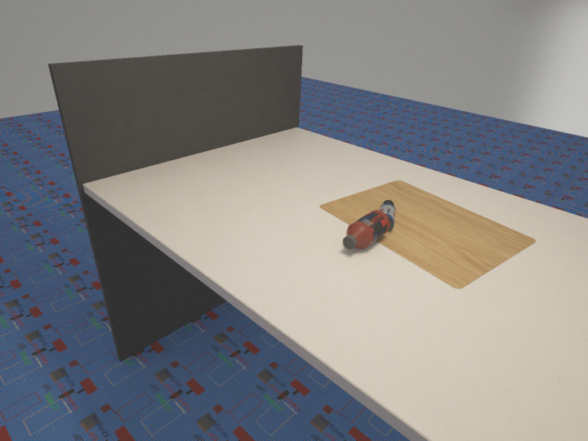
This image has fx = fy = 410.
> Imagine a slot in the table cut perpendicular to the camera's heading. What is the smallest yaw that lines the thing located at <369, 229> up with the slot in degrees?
50 deg
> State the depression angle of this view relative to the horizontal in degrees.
29 deg
